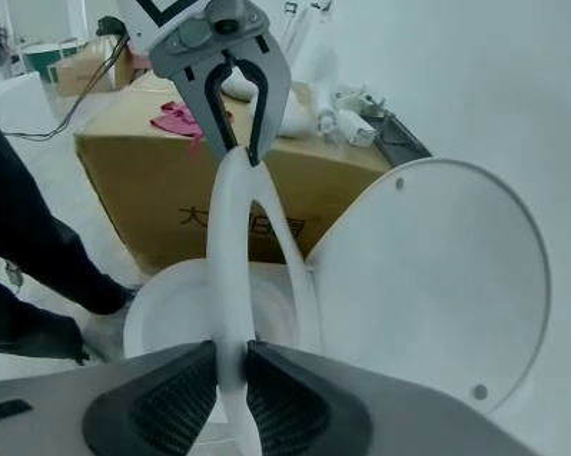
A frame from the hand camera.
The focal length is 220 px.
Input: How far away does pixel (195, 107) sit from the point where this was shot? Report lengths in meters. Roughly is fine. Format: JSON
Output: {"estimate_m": 0.17}
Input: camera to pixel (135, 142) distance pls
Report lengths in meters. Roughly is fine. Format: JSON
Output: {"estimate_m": 0.32}
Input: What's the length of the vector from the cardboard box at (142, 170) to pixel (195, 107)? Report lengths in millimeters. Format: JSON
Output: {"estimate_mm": 298}
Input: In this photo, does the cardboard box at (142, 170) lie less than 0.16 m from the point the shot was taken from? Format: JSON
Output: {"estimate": false}
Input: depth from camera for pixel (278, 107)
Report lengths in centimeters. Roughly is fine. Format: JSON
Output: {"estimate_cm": 17}
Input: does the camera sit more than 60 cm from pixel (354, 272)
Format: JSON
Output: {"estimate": false}
